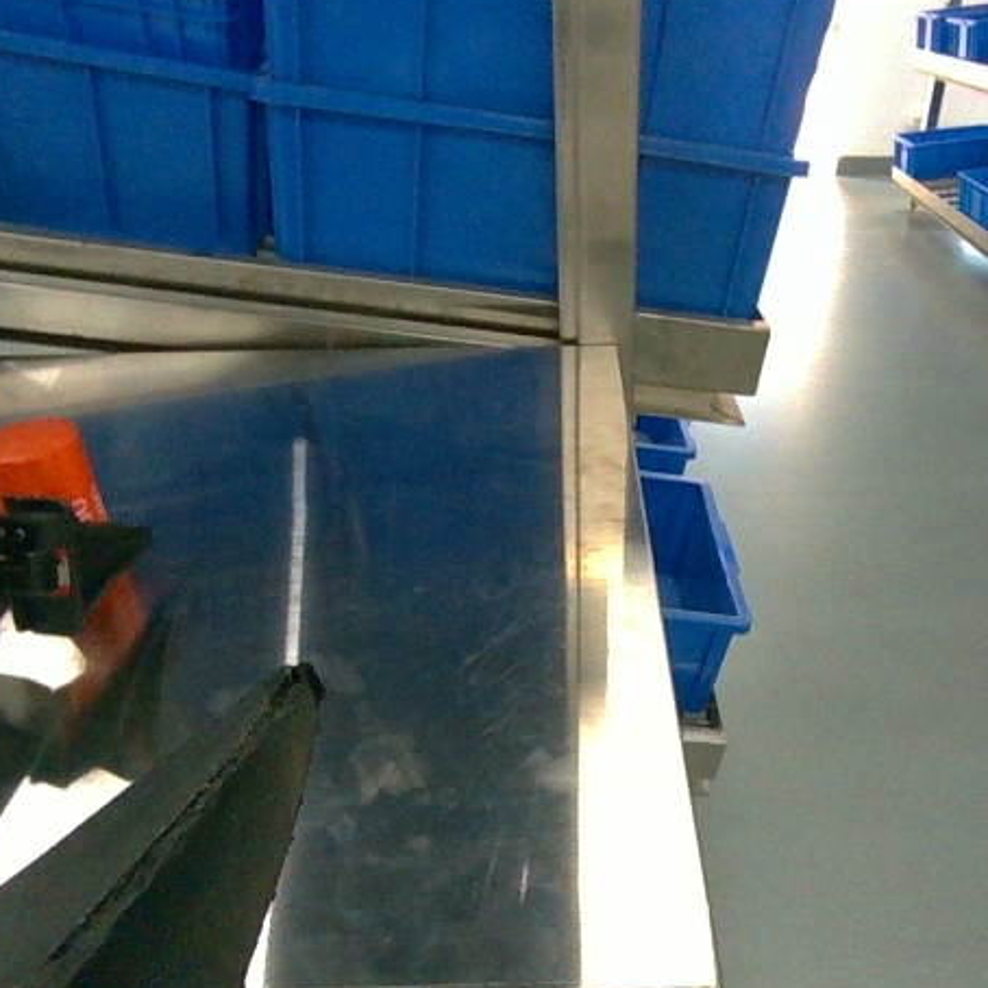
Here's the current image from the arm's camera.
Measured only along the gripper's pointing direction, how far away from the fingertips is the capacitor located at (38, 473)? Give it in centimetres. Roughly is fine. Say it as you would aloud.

Twenty-eight centimetres

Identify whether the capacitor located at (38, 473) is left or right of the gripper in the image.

Left

